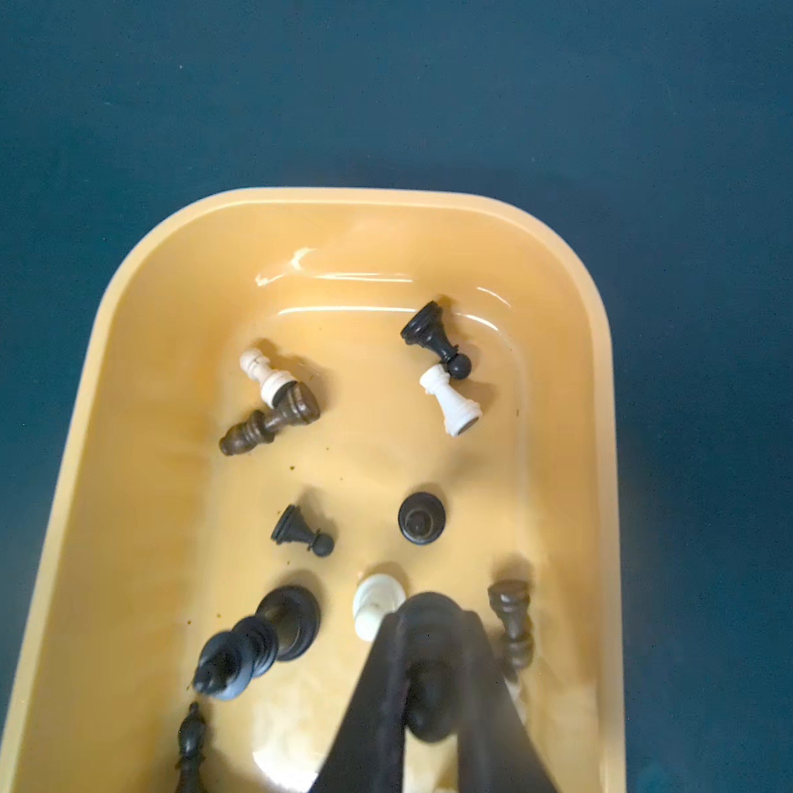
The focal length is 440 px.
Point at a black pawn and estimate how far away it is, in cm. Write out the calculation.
Position in the image: (424, 332)
Opposite edges: (414, 316), (470, 372)
Apparent size = sqrt((470 - 414)**2 + (372 - 316)**2) = 79 px
Real size ~ 3.4 cm
Depth = focal length * real size / apparent size = 440 * 3.4 / 79 = 18.9 cm
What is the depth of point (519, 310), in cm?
19.3
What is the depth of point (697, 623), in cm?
18.6
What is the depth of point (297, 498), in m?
0.197
